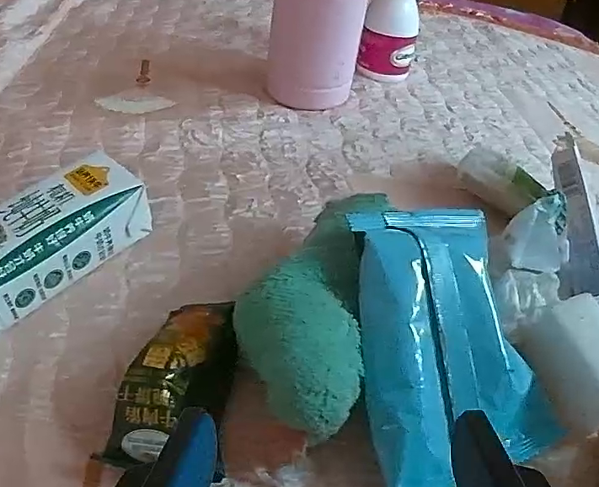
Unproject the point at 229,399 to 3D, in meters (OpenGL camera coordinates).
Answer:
(-0.030, -0.065, -0.211)

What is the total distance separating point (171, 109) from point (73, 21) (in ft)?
0.885

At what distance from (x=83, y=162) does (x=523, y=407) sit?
25.0 cm

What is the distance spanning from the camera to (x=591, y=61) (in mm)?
603

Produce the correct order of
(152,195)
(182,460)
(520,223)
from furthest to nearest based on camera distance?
1. (152,195)
2. (520,223)
3. (182,460)

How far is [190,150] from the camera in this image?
342mm

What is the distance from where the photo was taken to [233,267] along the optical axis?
26.9 centimetres

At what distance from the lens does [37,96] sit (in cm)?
39.0

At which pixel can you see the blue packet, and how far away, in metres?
(437,338), 0.195 metres

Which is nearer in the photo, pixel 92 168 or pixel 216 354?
pixel 216 354

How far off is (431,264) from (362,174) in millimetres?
149

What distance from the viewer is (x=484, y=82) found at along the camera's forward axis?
478 mm

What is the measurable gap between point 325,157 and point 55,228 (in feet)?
0.607

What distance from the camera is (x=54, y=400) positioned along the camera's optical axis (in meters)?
0.203

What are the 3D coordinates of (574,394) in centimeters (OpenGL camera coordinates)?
(11.8, -6.3, -19.5)

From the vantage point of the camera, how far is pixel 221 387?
0.672ft

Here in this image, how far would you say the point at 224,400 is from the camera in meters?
0.206

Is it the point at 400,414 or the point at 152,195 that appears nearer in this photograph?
the point at 400,414
